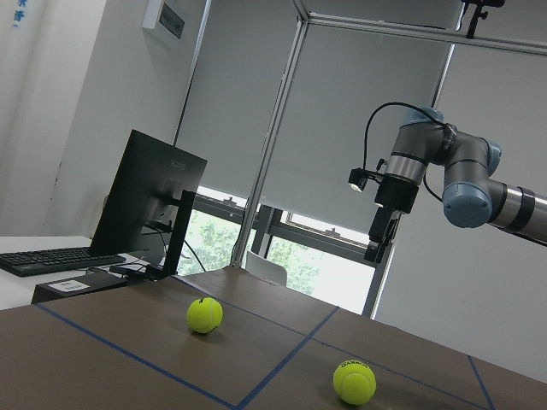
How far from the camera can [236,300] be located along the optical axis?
102.7cm

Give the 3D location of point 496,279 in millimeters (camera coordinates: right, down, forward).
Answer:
(1217, 400, 2165)

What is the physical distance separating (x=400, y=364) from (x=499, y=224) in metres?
0.407

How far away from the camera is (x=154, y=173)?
1077 millimetres

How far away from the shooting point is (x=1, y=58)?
80.69 inches

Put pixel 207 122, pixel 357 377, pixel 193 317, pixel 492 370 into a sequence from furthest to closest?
pixel 207 122
pixel 492 370
pixel 193 317
pixel 357 377

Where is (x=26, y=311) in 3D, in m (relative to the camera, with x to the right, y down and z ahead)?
(-0.397, 0.169, 0.637)

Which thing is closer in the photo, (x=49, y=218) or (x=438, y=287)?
(x=49, y=218)

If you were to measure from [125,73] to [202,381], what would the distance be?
2170 mm

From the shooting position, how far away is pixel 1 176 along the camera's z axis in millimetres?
2158

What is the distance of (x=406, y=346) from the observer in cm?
106.5

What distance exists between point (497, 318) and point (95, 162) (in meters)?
2.411

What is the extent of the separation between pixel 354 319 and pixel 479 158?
644 millimetres

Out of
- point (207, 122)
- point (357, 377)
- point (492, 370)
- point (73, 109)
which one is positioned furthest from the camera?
point (207, 122)

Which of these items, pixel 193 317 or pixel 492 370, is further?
pixel 492 370

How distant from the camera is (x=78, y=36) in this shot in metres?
2.072

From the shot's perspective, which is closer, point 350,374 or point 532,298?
point 350,374

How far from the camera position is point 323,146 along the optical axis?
8.774 feet

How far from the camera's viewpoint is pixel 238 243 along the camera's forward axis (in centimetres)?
139.4

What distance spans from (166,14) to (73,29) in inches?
24.10

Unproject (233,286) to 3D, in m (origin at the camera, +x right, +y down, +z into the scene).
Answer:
(-0.116, 0.232, 1.153)

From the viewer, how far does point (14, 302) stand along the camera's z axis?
0.887 m

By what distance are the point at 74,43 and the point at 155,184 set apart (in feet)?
4.754
